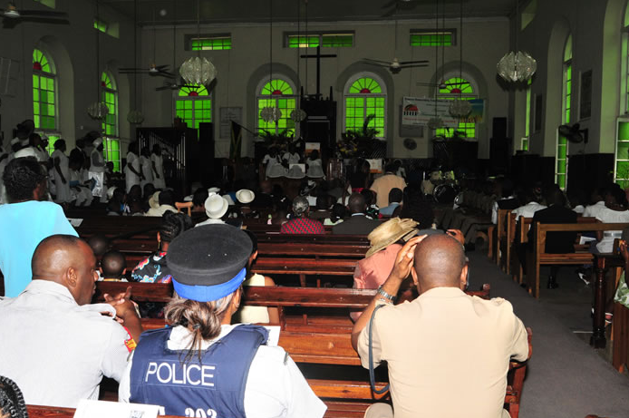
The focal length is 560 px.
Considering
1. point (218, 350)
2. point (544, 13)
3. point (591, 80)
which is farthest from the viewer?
point (544, 13)

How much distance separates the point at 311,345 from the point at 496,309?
0.90 metres

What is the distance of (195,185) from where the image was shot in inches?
422

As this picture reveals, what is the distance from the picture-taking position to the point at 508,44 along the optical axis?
17970 millimetres

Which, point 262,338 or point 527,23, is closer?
point 262,338

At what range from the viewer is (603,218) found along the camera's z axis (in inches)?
251

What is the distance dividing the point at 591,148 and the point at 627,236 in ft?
22.6

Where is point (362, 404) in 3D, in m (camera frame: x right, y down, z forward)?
(0.20, 0.80, 2.32)

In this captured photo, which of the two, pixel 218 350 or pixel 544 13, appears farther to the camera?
pixel 544 13

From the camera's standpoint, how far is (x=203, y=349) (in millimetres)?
1345

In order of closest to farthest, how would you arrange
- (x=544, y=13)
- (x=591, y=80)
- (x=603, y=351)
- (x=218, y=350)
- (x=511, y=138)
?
1. (x=218, y=350)
2. (x=603, y=351)
3. (x=591, y=80)
4. (x=544, y=13)
5. (x=511, y=138)

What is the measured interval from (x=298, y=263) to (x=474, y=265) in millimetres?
4518

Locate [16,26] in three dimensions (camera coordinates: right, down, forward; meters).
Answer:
(-6.58, -4.02, 12.44)

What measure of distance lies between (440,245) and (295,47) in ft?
58.7

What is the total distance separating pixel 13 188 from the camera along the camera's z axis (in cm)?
254

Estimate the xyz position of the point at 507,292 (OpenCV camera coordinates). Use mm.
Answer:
(2123, 919, 6235)

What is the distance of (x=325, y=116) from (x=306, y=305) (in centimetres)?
1561

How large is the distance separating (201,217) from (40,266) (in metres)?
4.57

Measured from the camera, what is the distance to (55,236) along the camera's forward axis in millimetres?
1964

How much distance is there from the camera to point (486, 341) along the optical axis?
165 cm

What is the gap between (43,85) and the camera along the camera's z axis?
14182mm

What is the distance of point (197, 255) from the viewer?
144cm
